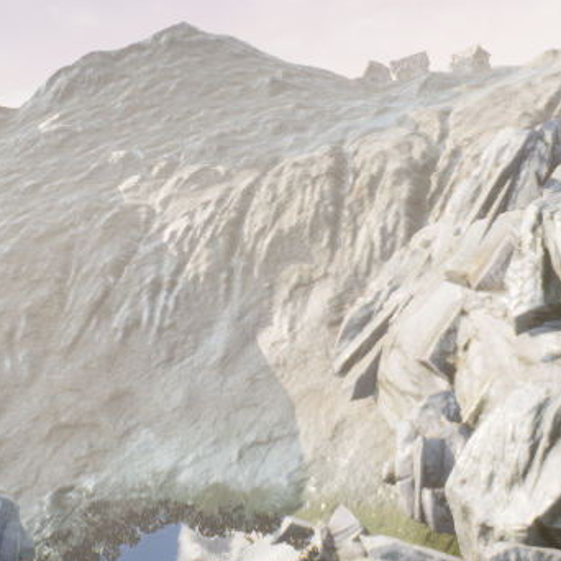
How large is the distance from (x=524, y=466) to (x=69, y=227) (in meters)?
50.4

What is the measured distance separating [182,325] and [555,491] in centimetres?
2722

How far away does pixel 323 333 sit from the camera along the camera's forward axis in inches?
1375

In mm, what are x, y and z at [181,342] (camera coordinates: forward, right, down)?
(38475, -7326, 4238)

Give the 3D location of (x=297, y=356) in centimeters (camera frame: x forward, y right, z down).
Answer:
(3416, 80, 442)

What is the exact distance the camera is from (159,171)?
66.3 metres

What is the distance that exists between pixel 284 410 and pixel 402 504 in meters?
9.16

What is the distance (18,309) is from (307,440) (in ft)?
96.9

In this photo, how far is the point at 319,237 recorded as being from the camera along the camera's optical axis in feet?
141

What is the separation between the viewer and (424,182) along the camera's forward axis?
44.0 meters

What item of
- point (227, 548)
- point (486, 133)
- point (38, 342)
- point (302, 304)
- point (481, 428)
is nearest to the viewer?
point (481, 428)

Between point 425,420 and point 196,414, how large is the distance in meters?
14.0

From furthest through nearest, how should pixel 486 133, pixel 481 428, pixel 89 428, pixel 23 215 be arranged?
1. pixel 23 215
2. pixel 486 133
3. pixel 89 428
4. pixel 481 428

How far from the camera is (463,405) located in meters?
23.6

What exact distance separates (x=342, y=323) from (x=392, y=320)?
4237 millimetres

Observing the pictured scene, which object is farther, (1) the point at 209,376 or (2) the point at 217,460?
(1) the point at 209,376

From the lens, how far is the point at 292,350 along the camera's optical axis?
34895 millimetres

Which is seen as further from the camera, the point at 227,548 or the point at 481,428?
the point at 227,548

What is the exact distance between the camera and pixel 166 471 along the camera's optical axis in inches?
1146

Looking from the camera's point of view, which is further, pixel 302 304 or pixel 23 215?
pixel 23 215

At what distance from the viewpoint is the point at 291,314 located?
37.7 m

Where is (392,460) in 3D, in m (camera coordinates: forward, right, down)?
(24.38, 4.38, 7.14)

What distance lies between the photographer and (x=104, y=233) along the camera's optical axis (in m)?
53.0
